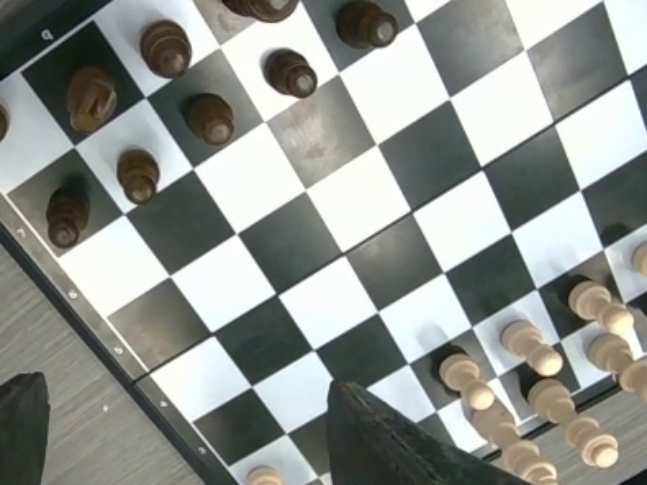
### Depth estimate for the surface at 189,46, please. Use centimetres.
23.0 centimetres

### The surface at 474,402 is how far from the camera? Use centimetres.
30.6 centimetres

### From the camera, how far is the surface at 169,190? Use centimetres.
26.7 centimetres

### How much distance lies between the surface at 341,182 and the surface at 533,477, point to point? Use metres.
0.144 metres

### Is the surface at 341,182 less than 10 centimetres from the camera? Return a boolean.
false

